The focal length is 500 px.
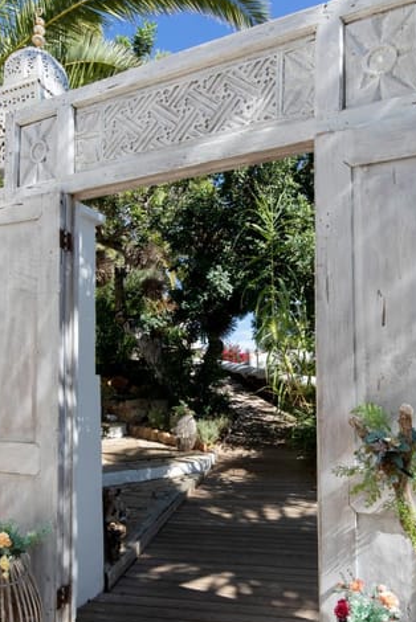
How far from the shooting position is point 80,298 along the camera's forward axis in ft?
10.5

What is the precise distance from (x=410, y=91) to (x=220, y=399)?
6.87 metres

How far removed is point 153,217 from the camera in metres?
8.50

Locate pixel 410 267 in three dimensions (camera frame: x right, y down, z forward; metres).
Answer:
(0.74, -0.15, 1.85)

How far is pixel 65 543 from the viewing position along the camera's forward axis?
243cm

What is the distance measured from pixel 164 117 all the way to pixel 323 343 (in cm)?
131

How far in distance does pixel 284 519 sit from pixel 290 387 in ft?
5.62

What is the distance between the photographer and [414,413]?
177 cm

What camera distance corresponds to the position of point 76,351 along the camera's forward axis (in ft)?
8.76

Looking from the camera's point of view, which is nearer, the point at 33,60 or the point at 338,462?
the point at 338,462

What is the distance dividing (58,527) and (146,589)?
1.11 metres

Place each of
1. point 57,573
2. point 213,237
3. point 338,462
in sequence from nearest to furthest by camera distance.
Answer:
point 338,462, point 57,573, point 213,237

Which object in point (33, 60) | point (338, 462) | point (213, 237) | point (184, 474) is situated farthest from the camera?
point (213, 237)

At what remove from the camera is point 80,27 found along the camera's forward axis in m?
5.33

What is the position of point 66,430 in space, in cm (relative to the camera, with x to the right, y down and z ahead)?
(-72, 61, 251)

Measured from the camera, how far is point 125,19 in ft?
17.5

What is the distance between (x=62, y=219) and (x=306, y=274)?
14.8 feet

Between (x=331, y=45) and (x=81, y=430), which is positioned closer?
(x=331, y=45)

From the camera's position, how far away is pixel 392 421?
5.87ft

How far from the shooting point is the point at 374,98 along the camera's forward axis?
1.98 meters

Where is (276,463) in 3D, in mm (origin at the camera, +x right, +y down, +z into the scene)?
(948, 2128, 6728)

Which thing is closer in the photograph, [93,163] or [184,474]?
[93,163]

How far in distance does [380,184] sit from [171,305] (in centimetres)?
668
